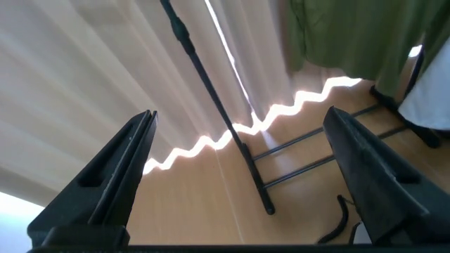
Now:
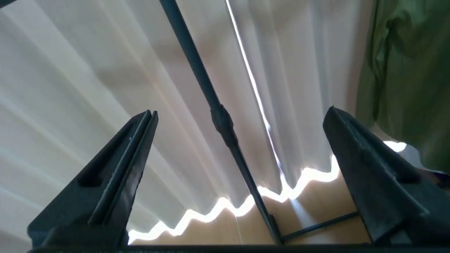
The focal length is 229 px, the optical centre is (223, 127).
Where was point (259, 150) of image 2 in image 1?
[228, 84]
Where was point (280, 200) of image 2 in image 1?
[253, 133]
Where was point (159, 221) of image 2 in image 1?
[150, 158]
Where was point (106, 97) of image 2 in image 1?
[91, 36]
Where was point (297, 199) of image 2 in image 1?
[266, 130]
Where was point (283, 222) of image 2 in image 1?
[254, 147]
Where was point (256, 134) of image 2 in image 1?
[224, 69]
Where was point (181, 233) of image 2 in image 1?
[168, 167]
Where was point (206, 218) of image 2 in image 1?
[190, 153]
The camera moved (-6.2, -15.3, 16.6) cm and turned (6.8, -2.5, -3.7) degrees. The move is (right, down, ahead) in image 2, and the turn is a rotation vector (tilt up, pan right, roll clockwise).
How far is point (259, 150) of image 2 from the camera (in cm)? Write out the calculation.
Match in image 1: (228, 84)
Lens distortion: small
Corrected for the turn = (228, 84) rotated by (-6.8, 2.5, 3.7) degrees = (240, 112)
Disparity in y = 112 - 150 = -38 px
Pixels from centre = 112 - 127 = -15 px
Depth = (focal length * move down - pixels from centre * move ahead) / disparity = (229 * (-15.3) - (-15) * 16.6) / (-38) = (-3503.7 - (-249)) / (-38) = -3254.7 / (-38) = 85.6 cm
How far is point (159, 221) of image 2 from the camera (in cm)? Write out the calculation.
Match in image 1: (150, 158)
Lens distortion: small
Corrected for the turn = (150, 158) rotated by (-6.8, 2.5, 3.7) degrees = (157, 181)
Disparity in y = 181 - 221 = -40 px
Pixels from centre = 181 - 127 = 54 px
Depth = (focal length * move down - pixels from centre * move ahead) / disparity = (229 * (-15.3) - 54 * 16.6) / (-40) = (-3503.7 - 896.4) / (-40) = -4400.1 / (-40) = 110.0 cm
